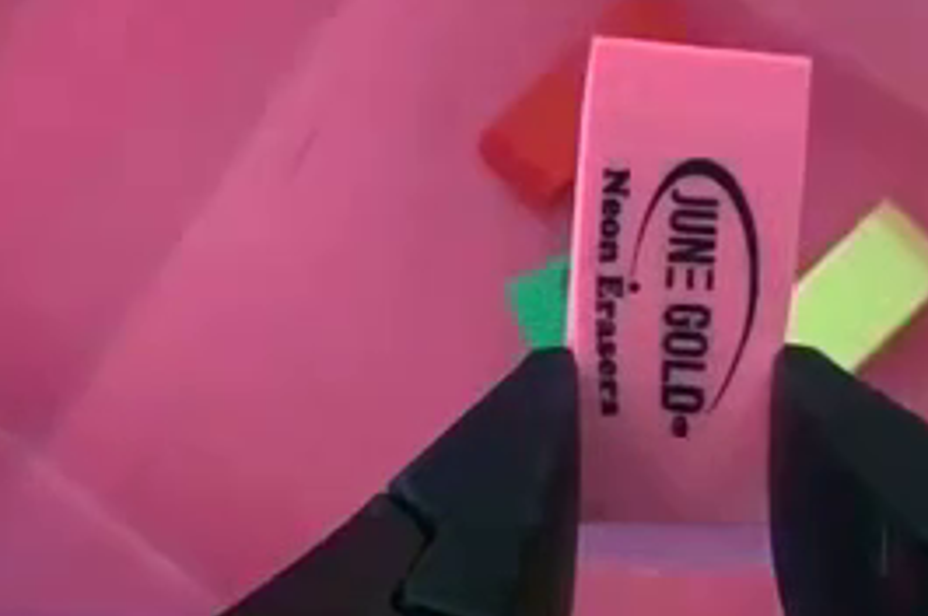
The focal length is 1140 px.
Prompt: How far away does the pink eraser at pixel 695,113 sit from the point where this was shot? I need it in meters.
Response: Estimated at 0.103 m.

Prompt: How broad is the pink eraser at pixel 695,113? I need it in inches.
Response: Around 0.8 in across.

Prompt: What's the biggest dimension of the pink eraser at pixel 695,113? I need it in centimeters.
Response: Estimated 4.3 cm.

